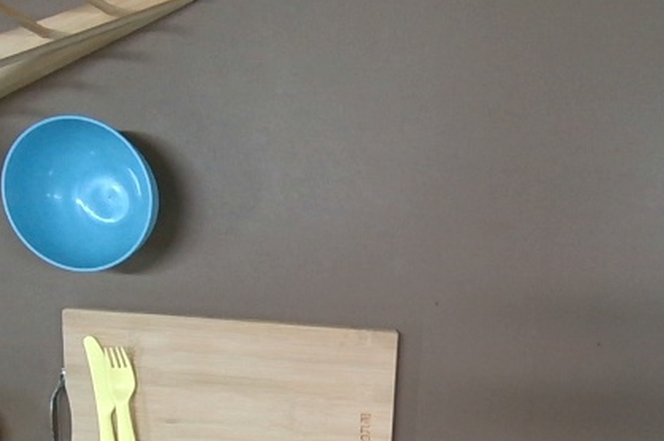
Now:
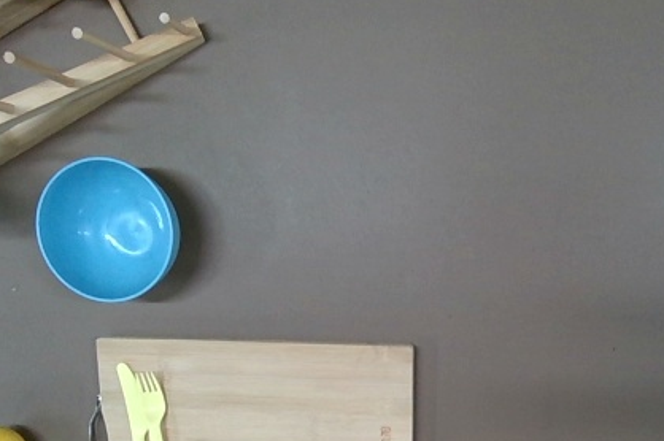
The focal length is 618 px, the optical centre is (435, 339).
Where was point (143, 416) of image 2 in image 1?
[111, 393]
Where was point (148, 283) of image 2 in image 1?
[122, 253]
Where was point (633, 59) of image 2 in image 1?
[635, 53]
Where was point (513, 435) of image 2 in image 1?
[494, 426]
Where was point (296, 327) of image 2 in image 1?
[277, 307]
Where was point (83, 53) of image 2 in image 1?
[61, 1]
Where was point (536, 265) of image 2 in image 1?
[526, 256]
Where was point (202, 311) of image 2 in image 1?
[178, 286]
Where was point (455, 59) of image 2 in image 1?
[456, 39]
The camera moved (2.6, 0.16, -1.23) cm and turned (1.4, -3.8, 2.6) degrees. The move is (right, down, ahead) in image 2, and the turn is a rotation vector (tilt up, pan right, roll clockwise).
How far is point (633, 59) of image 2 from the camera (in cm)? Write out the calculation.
Match in image 1: (635, 53)
Lens distortion: small
Without the rotation = (635, 53) rotated by (-1.4, 3.8, -2.6) degrees = (666, 55)
Disparity in x = 666 − 633 = 33 px
Pixels from centre = 666 − 435 = 231 px
Depth = (focal length × move right − pixels from centre × move ahead) ÷ disparity = (618 × 2.6 − 231 × (-1.23)) ÷ 33 = (1606.8 − (-284.13)) ÷ 33 = 1890.93 ÷ 33 = 57.3 cm
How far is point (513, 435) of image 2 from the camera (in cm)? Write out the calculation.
Match in image 1: (494, 426)
Lens distortion: small
Without the rotation = (494, 426) rotated by (-1.4, 3.8, -2.6) degrees = (540, 439)
Disparity in x = 540 − 513 = 27 px
Pixels from centre = 540 − 435 = 105 px
Depth = (focal length × move right − pixels from centre × move ahead) ÷ disparity = (618 × 2.6 − 105 × (-1.23)) ÷ 27 = (1606.8 − (-129.15)) ÷ 27 = 1735.95 ÷ 27 = 64.3 cm
